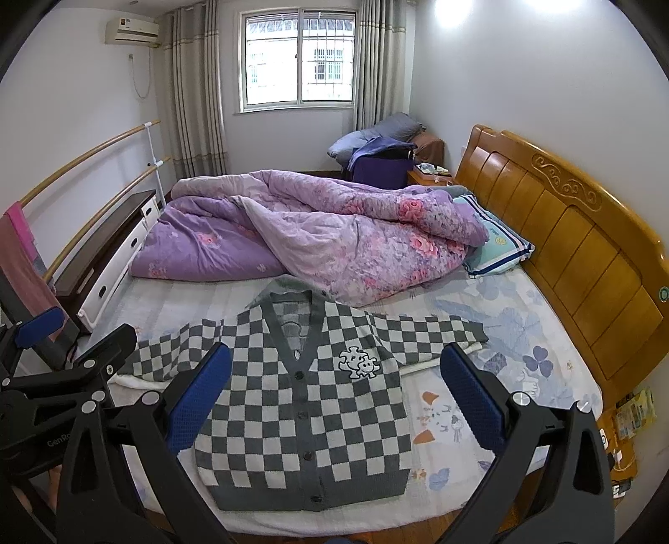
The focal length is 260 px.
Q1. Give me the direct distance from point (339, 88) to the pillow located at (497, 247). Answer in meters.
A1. 2.310m

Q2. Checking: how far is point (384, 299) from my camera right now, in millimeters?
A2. 739mm

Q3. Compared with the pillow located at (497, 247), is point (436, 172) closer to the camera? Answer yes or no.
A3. no

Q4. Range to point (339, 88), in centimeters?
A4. 217.4cm

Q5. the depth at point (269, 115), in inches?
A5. 86.0in

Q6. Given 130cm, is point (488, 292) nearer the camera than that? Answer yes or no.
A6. yes

